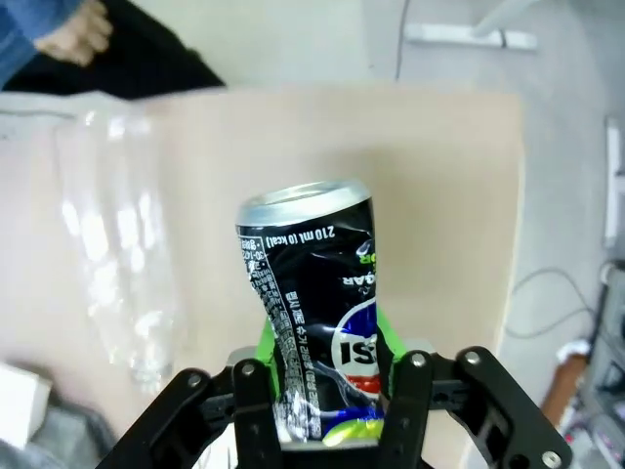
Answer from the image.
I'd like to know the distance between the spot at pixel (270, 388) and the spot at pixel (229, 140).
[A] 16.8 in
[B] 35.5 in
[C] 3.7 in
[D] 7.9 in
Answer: D
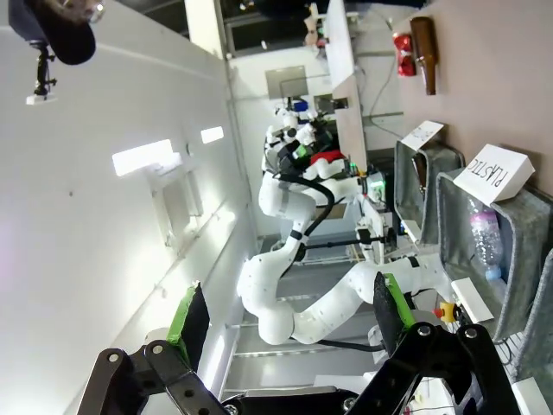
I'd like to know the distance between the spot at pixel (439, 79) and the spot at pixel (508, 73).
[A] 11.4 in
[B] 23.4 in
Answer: A
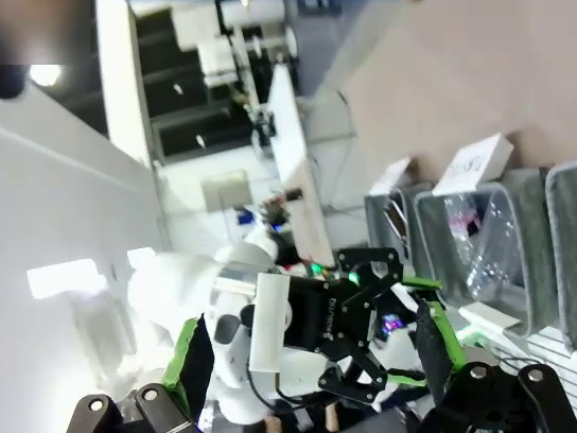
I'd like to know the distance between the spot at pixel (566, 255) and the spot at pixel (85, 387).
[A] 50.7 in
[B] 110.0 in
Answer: B
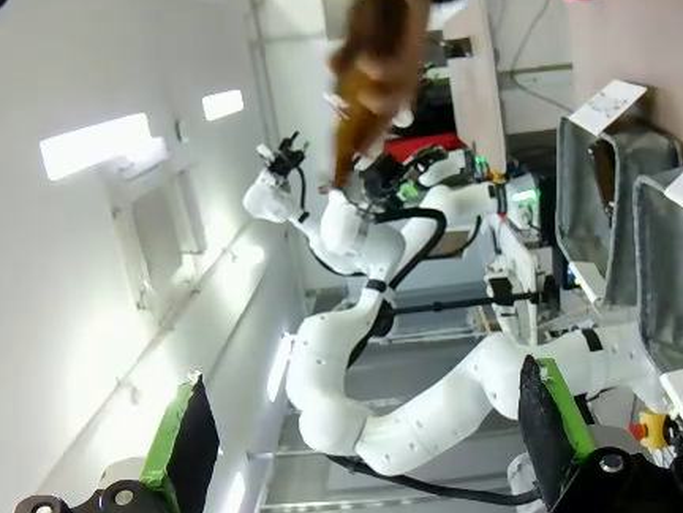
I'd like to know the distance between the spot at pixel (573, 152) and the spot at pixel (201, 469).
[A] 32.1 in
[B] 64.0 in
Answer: A
